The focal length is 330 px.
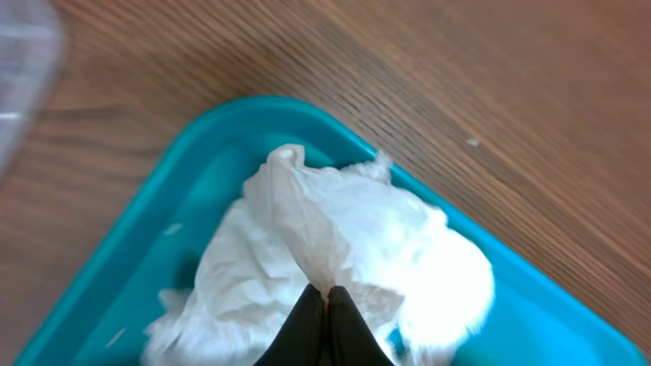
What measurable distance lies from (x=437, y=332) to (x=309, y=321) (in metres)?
0.13

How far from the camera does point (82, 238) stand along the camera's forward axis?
148 mm

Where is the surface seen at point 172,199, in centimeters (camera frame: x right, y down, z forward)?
(-6.8, 0.7, 14.4)

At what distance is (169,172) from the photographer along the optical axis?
0.14m

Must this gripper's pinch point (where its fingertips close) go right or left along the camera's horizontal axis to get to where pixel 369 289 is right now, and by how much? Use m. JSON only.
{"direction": "right", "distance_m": 0.019}

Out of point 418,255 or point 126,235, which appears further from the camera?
point 418,255

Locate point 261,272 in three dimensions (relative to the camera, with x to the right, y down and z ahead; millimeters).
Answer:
(-28, 38, 141)

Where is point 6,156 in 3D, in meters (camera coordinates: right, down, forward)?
(-0.135, -0.012, 0.138)

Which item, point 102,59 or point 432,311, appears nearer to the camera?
point 102,59

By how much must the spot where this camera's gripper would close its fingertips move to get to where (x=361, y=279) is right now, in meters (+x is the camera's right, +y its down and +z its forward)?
(0.015, 0.006, 0.043)

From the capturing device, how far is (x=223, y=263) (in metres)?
0.14

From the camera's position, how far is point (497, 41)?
177mm

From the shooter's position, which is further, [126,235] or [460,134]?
[460,134]

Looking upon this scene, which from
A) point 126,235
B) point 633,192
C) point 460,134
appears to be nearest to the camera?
point 126,235

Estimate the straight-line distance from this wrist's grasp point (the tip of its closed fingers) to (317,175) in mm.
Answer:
64

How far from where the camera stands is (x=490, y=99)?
0.18 meters

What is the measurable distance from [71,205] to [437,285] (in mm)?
174

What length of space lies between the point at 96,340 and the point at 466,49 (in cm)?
23.0

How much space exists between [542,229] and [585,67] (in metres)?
0.10

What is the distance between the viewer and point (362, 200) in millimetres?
147

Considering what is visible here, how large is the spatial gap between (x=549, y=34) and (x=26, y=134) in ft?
0.87

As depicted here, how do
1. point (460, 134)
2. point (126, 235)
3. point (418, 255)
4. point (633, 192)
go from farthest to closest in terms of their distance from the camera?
point (633, 192) > point (460, 134) > point (418, 255) > point (126, 235)

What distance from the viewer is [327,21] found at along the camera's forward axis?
160 mm

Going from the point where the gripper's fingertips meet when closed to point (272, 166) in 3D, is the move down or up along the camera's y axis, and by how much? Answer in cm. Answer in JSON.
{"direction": "up", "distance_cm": 4.1}

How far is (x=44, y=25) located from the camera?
134 millimetres

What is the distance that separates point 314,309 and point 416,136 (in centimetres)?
12.2

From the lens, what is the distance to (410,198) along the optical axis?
154 mm
